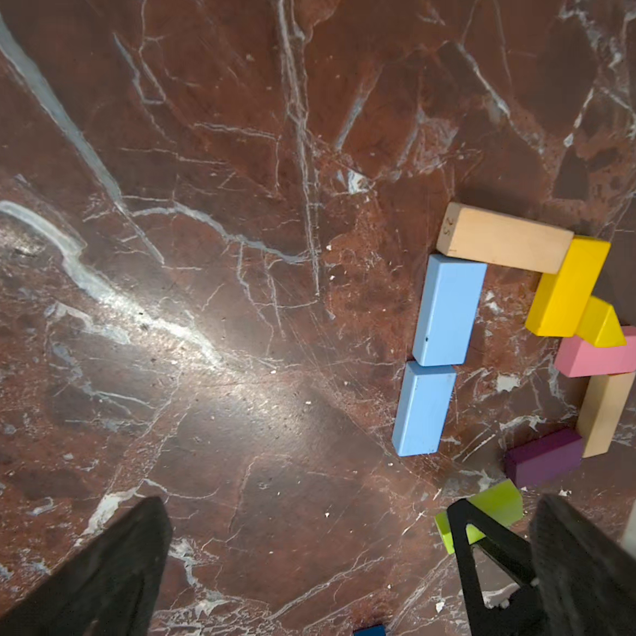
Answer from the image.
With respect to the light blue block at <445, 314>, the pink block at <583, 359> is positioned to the right in the frame.
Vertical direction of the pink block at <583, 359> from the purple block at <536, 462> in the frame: up
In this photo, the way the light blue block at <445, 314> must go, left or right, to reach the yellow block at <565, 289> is right.
